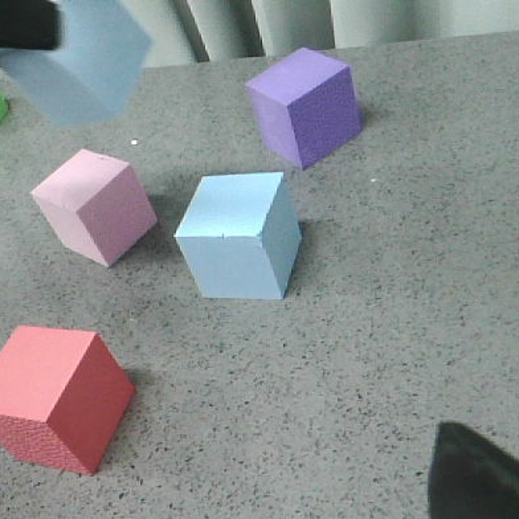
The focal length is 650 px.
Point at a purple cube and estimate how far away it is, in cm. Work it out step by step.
Position in the image: (302, 98)
Opposite edges: (260, 133), (351, 79)
Apparent span = √((351 − 260)² + (133 − 79)²) = 106 px
Physical span ≈ 8.4 cm
Depth = focal length × physical span ÷ apparent span = 650 × 8.4 ÷ 106 = 51.5 cm
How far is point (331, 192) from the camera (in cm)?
49.2
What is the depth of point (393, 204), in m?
0.462
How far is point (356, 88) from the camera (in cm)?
57.7
